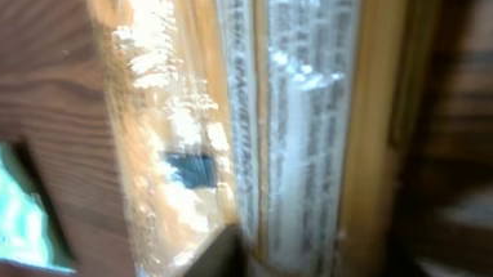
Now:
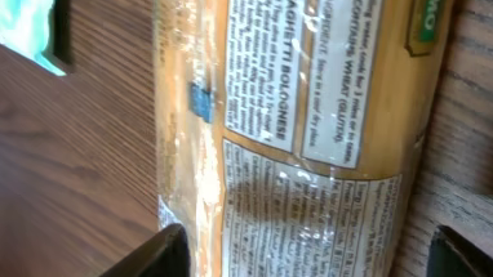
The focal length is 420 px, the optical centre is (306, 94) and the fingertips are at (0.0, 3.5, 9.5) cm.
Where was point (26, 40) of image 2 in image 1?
[39, 255]
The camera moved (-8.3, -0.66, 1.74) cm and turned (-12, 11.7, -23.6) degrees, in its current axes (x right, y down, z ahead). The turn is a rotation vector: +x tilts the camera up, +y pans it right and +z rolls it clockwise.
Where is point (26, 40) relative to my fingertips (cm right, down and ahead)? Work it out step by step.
Match in image 1: (39, 255)
Lens distortion: small
Without the rotation = (39, 255) rotated by (12, -11.7, 23.6) degrees = (-121, 28)
Shift in x = -121 - 26 = -147 px
Pixels from centre = -121 - 306 = -427 px
Depth = (focal length · move right - pixels from centre · move ahead) / shift = (420 · (-8.3) - (-427) · 1.74) / (-147) = (-3486 - (-742.98)) / (-147) = -2743.02 / (-147) = 18.7 cm
Right of the camera = (x - centre x) · depth / focal length = (26 - 306) · 18.7 / 420 = -12.5 cm
Down from the camera = (y - centre y) · depth / focal length = (40 - 94) · 18.7 / 420 = -2.4 cm
Offset = (right, down, depth) - fingertips = (-12.5, -2.4, 18.7) - (0.0, 3.5, 9.5) = (-12.5, -5.9, 9.2) cm
Between the fingers? no
